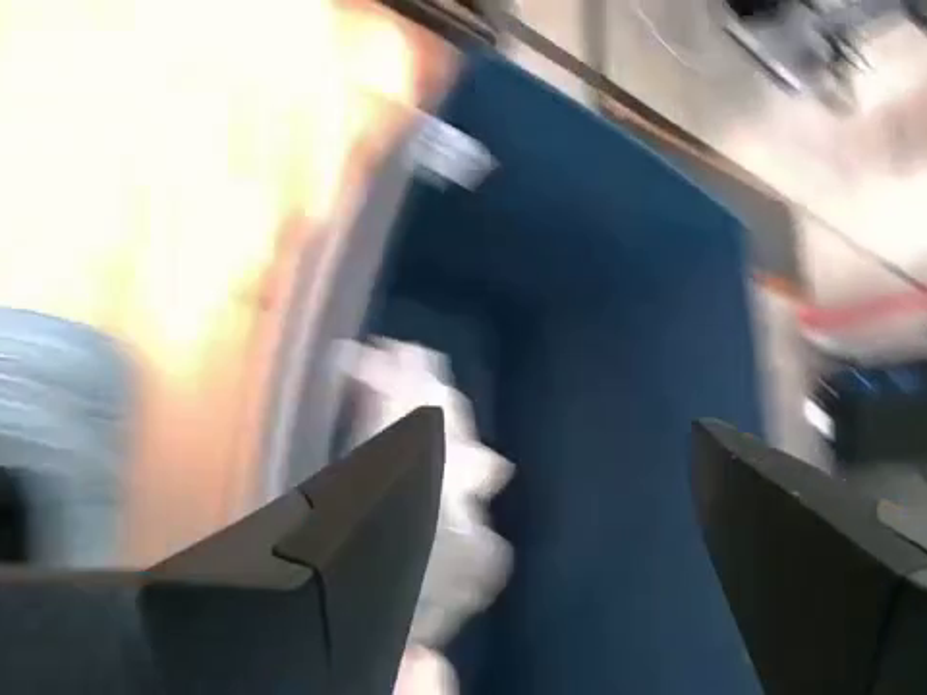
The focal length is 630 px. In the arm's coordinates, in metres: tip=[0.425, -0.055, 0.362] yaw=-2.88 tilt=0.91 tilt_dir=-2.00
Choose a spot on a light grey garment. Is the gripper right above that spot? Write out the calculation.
Light grey garment: at (10, 379)
Spot straight below the gripper: (134, 514)
Error right in the image ≈ -0.075 m
Error up in the image ≈ 0.063 m
Image right, in the arm's axes = (cos(yaw), sin(yaw)) = (cos(-2.88), sin(-2.88)) = (-0.966, -0.259)
Image up, in the arm's axes = (-sin(yaw), cos(yaw)) = (0.259, -0.966)
Move = error right × image right + error up × image up = -0.075 × (-0.966, -0.259) + 0.063 × (0.259, -0.966) = (0.089, -0.041) m
Goal = tip + move = (0.425, -0.055) + (0.089, -0.041) = (0.514, -0.096) m
Distance to move = √(0.089² + (-0.041)²) = 0.098 m
Lined up (within 0.02 m)? 0.098 ≥ 0.02, so no
